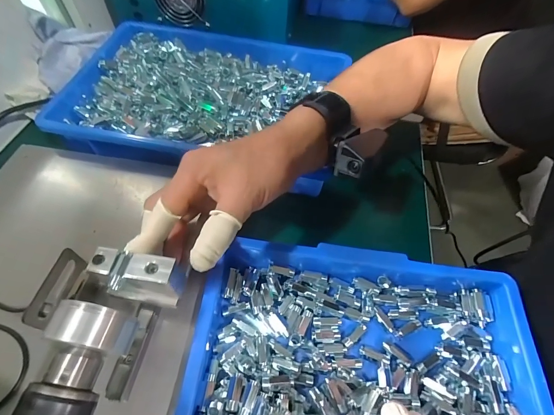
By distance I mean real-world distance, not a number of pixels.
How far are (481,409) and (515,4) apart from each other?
79.6cm

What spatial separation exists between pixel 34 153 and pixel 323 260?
0.375m

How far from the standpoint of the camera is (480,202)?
53.24 inches

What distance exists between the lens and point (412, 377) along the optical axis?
27.5cm

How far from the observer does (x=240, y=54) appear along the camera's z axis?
1.567 feet

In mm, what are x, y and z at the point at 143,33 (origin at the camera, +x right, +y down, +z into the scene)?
(-201, -263, 466)

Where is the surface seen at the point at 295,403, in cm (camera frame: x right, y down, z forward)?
(1.5, 16.5, 25.9)

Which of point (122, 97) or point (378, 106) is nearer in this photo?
point (378, 106)

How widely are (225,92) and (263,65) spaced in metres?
0.104

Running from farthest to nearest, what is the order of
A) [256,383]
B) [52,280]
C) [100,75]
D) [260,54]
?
[260,54] > [100,75] > [256,383] > [52,280]

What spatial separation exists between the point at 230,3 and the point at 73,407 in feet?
1.750

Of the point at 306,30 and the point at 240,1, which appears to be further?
the point at 306,30

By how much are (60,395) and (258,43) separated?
0.471m

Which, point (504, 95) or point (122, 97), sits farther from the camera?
point (122, 97)

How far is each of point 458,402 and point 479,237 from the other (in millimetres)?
1285

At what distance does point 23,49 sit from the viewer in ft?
1.377

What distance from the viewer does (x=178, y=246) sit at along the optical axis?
27.4 cm

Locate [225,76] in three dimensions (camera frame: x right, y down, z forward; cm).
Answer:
(-7.6, -19.4, 45.5)

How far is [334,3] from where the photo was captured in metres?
0.624

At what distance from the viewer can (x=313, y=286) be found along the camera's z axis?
0.321m

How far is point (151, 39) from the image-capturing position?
1.519 feet

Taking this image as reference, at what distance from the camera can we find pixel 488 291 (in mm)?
306

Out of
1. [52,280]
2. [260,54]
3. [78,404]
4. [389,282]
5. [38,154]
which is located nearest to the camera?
[78,404]
